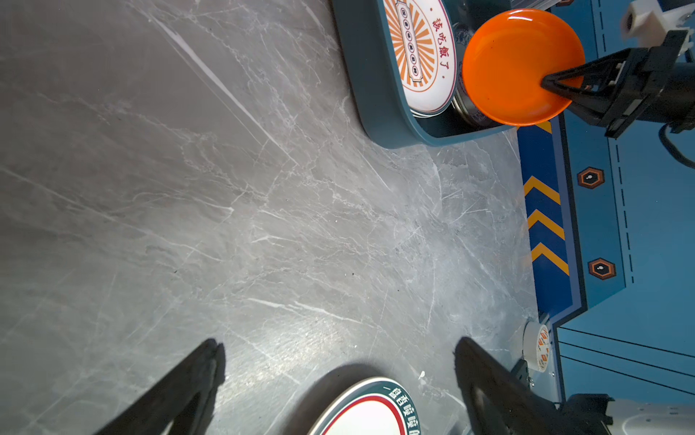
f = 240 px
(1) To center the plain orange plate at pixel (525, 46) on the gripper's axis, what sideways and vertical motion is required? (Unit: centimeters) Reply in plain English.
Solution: To line the gripper up with the plain orange plate at pixel (525, 46) in its own frame, it should move 26.0 cm to the right and 13.0 cm up.
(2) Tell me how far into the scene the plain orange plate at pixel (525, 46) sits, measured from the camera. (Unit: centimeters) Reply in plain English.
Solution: 33.3 cm.
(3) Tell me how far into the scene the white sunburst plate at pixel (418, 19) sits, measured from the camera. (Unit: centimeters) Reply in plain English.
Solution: 30.8 cm.
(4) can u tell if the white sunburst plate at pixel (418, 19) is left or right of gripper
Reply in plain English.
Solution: Confirmed: right.
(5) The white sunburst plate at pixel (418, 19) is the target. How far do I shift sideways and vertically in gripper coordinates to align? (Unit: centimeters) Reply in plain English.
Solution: Go 10.6 cm to the right and 15.5 cm up.
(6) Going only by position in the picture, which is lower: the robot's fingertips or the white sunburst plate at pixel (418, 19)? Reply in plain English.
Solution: The robot's fingertips are lower in the picture.
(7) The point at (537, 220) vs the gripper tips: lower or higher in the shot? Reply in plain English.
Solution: In the shot, the point at (537, 220) appears higher than the gripper tips.
